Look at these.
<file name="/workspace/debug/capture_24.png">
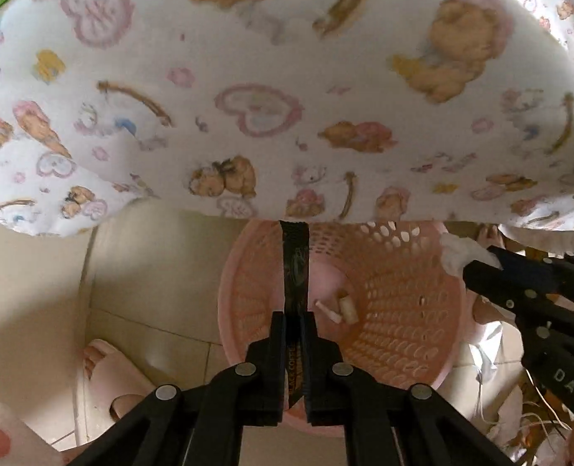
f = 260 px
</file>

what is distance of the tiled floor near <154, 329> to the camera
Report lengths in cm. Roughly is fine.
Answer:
It's 36 cm away.
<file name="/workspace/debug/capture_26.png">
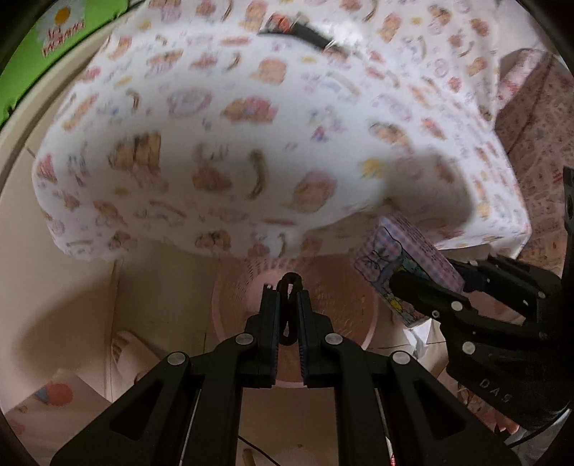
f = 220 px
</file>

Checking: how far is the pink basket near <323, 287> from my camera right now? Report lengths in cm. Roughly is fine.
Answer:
The pink basket near <323, 287> sits about 46 cm away.
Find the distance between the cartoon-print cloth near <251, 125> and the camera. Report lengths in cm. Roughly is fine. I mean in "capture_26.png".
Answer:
Its depth is about 11 cm.
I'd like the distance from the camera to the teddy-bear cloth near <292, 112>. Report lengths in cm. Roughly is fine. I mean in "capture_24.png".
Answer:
That's 9 cm.
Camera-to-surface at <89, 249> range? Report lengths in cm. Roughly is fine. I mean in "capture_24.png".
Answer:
That's 35 cm.
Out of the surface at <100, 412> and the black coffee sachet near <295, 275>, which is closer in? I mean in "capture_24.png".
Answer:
It looks like the black coffee sachet near <295, 275> is nearer.
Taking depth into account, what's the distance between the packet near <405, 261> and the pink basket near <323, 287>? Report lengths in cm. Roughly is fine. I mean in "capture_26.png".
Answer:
Looks like 36 cm.
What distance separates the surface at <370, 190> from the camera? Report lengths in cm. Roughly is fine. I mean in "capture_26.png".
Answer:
It's 12 cm away.
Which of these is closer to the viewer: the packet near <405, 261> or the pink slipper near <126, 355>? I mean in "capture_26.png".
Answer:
The packet.
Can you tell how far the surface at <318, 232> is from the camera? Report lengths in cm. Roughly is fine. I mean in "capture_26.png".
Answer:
I'd estimate 22 cm.
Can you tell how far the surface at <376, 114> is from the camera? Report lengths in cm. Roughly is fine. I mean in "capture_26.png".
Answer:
Somewhere near 14 cm.
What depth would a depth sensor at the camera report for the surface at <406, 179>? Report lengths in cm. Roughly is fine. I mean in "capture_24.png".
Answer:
The camera is 13 cm from the surface at <406, 179>.
